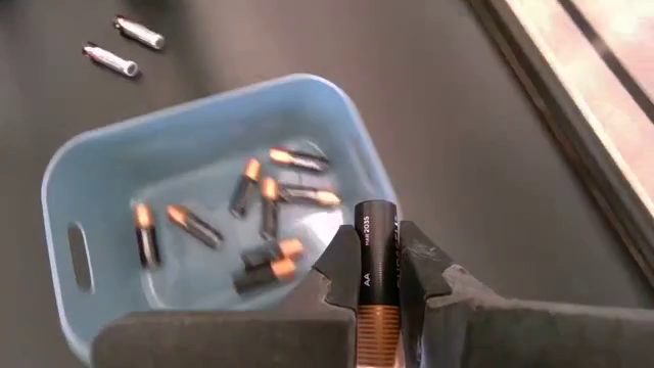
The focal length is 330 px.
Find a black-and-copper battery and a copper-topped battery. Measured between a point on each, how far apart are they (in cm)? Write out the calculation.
Black-and-copper battery: pixel (185, 219), depth ≈ 27.5 cm
Copper-topped battery: pixel (248, 179), depth ≈ 28.9 cm
Gap across the image ≈ 5.9 cm
Depth gap = 28.9 - 27.5 = 1.4 cm
Distance = √(gap across the image² + depth gap²) = √(5.9² + 1.4²) = 6.1 cm
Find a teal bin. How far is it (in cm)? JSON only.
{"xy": [165, 158], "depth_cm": 26.6}
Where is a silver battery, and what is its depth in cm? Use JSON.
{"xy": [130, 29], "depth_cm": 34.0}
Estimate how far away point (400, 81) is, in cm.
35.3
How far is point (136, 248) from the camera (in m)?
0.26
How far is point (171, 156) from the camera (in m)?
0.27
